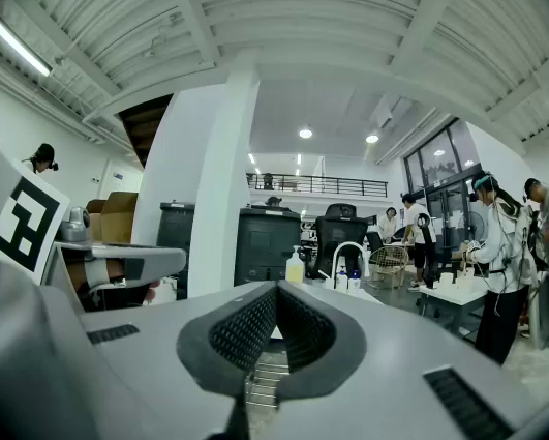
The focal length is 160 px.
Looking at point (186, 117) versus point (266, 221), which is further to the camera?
point (186, 117)

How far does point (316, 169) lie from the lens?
6509 millimetres

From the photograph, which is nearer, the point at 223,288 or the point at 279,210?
the point at 223,288

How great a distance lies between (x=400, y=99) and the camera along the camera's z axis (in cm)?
290.2

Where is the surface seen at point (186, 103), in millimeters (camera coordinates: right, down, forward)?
(-1012, -1295, 1352)

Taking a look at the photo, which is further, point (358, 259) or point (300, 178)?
point (300, 178)

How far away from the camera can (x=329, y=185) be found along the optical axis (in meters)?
6.299

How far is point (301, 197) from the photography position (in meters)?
6.451

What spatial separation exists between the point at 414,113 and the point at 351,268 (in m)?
5.455

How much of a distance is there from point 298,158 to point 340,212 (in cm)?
582.1

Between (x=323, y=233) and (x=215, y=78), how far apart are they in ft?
6.310

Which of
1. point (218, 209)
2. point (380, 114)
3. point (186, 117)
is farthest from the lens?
point (380, 114)

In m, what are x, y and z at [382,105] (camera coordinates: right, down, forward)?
(3.175, -3.318, 3.302)

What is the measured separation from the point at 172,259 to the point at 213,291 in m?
0.817

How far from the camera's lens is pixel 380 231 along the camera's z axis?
335.1 cm

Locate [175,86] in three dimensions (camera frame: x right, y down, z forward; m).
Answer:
(-1.156, -1.486, 1.237)

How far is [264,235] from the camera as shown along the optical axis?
1.163m

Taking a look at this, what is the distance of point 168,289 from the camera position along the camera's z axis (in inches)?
30.97

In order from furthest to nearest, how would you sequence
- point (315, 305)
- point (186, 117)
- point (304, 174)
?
point (304, 174)
point (186, 117)
point (315, 305)

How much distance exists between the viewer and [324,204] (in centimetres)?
630.8

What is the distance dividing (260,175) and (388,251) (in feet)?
18.893

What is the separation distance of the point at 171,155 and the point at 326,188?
6002 millimetres

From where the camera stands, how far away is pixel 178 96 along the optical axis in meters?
1.354
